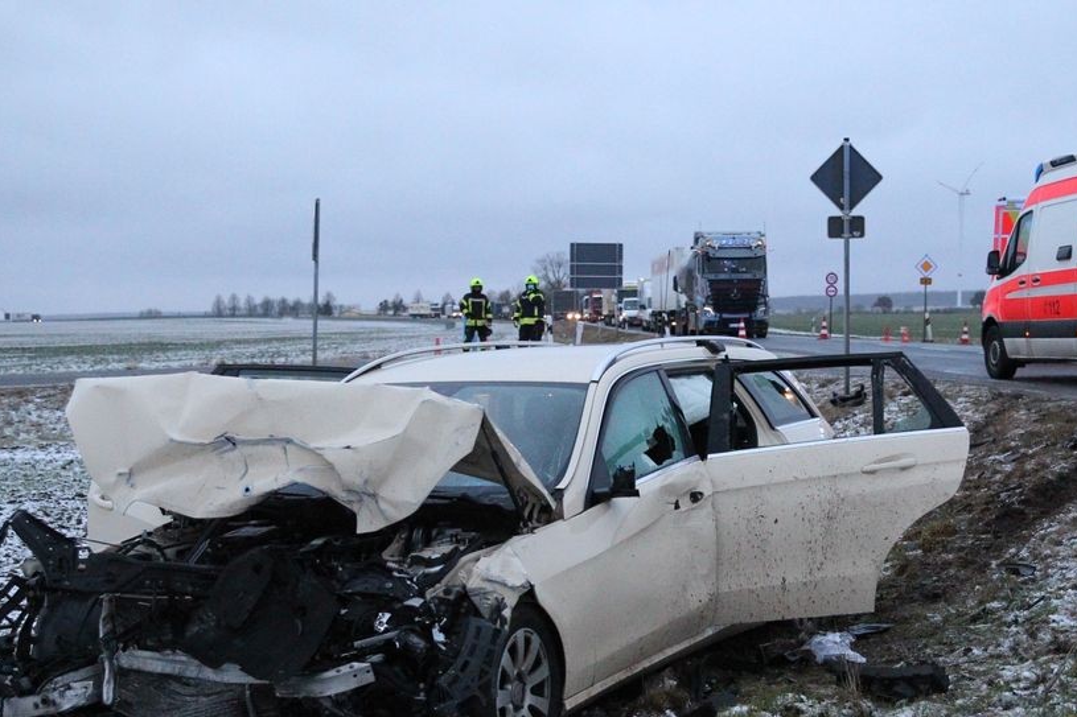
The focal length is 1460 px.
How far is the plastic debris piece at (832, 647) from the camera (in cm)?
747.3
